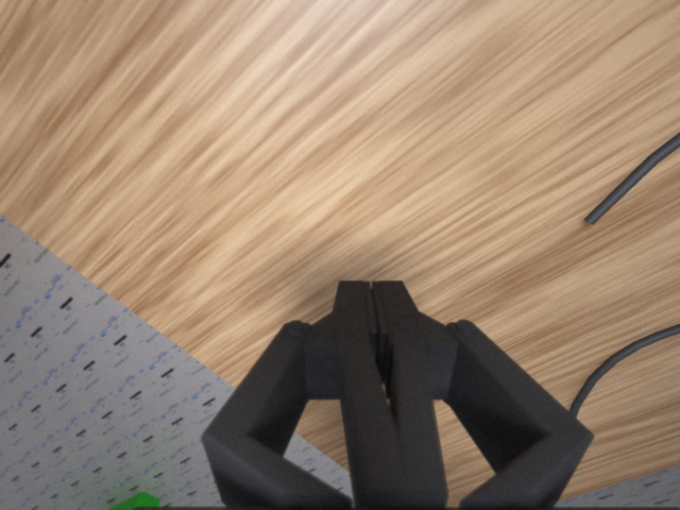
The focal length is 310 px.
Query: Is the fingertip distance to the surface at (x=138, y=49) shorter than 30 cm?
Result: yes
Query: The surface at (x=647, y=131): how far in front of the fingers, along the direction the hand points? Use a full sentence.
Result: Ignoring sideways offset, the surface at (x=647, y=131) is ahead of the fingertips along the approach axis by 5.9 cm.
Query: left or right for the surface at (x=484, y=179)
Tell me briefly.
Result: The surface at (x=484, y=179) is positioned to the gripper's right.
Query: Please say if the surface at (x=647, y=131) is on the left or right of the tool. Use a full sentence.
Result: With respect to the fingers, the surface at (x=647, y=131) is located on the right.
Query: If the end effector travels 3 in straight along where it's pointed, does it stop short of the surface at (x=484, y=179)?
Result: no
